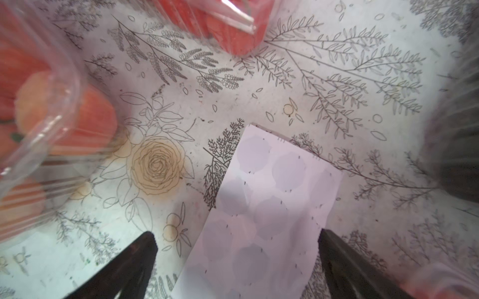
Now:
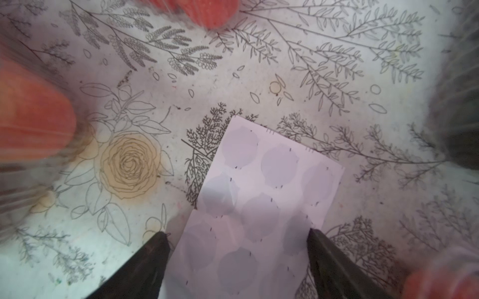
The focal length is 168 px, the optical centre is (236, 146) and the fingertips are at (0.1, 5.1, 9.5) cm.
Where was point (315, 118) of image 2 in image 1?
[321, 140]
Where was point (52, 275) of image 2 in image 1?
[82, 255]
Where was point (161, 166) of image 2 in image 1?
[183, 169]
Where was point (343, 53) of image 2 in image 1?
[350, 84]
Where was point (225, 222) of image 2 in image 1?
[239, 221]
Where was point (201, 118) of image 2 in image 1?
[222, 131]
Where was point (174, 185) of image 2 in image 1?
[194, 187]
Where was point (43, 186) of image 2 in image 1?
[82, 178]
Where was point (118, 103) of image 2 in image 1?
[151, 111]
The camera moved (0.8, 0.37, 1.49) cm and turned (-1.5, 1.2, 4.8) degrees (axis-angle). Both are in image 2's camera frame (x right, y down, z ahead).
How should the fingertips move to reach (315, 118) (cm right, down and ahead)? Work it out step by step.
Same point in image 1: (321, 140)
Lens distortion: small, but non-square pixels can throw off triangulation
Depth by eye ≈ 10.5 cm
Right of the camera ≈ 4.9 cm
Down from the camera ≈ -1.6 cm
From the fingertips = (right, down, depth) - fingertips = (4.9, -1.6, 10.5) - (0.1, 5.1, 9.5) = (4.8, -6.7, 1.0) cm
Between the fingers? no
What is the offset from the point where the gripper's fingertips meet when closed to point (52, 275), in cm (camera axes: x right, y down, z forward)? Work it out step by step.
Same point in image 1: (82, 255)
Lens distortion: small
Corrected for the turn = (82, 255) rotated by (1.5, -1.2, -4.8) degrees = (88, 263)
Parallax in x = 88 - 52 = 36 px
Pixels from centre = 88 - 236 = -148 px
Depth = (focal length * move right - pixels from centre * move ahead) / parallax = (168 * 0.8 - (-148) * 1.49) / 36 = (134.4 - (-220.52)) / 36 = 354.92 / 36 = 9.9 cm
Right of the camera ≈ -10.9 cm
Down from the camera ≈ 7.1 cm
From the fingertips = (right, down, depth) - fingertips = (-10.9, 7.1, 9.9) - (0.1, 5.1, 9.5) = (-11.0, 2.0, 0.4) cm
Between the fingers? no
